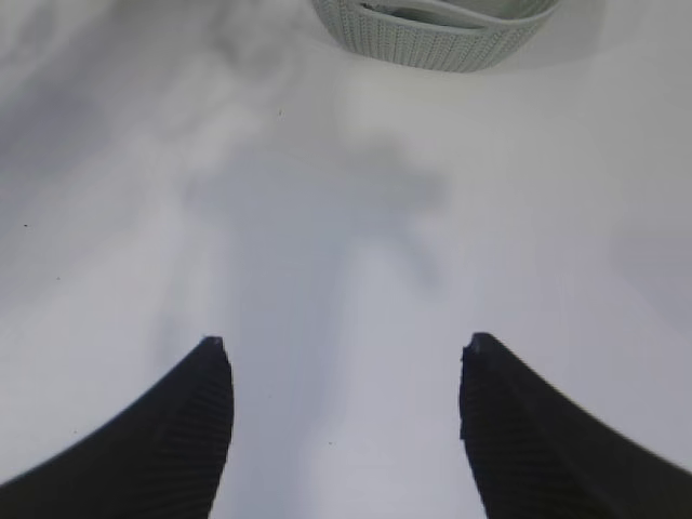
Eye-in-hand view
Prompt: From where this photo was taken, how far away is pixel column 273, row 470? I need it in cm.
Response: Somewhere near 32.9 cm.

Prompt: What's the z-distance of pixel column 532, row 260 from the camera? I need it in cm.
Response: Depth: 34.4 cm.

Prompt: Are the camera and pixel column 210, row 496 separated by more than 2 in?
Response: Yes.

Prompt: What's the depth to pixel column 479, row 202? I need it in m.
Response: 0.351 m.

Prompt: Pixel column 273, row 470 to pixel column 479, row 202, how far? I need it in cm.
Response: I'd say 21.5 cm.

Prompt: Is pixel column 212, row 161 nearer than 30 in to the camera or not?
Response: Yes.

